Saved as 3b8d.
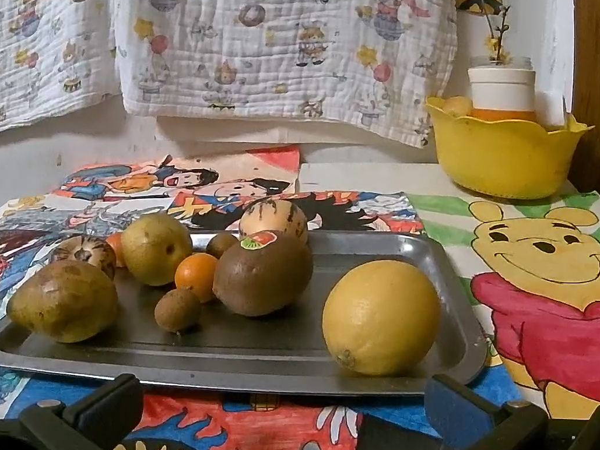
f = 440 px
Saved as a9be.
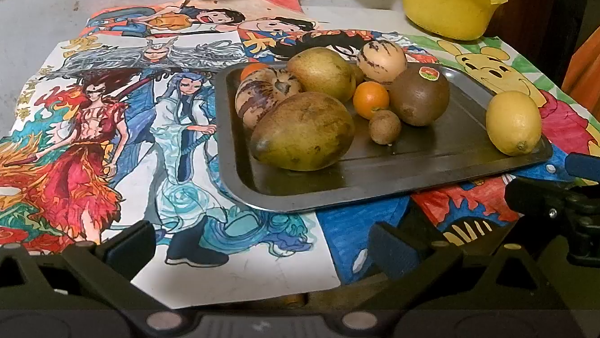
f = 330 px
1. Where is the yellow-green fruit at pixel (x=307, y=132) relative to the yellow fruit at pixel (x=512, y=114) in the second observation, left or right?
Left.
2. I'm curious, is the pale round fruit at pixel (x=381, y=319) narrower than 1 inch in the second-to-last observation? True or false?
False.
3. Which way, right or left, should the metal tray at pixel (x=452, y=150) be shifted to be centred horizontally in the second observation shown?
Left.
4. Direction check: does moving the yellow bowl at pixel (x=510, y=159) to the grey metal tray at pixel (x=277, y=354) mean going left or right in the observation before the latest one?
Left.
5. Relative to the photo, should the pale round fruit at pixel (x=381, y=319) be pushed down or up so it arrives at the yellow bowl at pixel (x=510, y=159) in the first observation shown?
Up.
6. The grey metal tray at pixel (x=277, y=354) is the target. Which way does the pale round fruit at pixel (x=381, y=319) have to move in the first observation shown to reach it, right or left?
Left.
